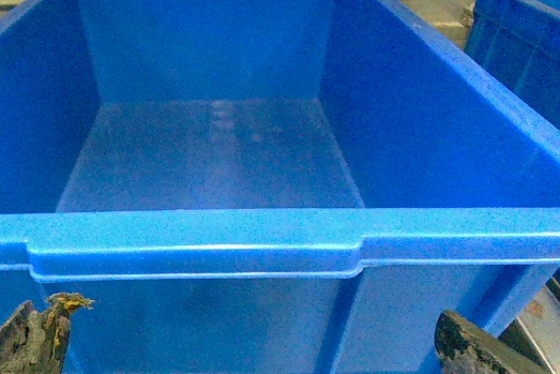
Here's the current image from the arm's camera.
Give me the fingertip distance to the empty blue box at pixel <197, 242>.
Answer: About 51 millimetres.
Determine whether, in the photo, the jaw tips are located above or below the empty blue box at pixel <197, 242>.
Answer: Below.
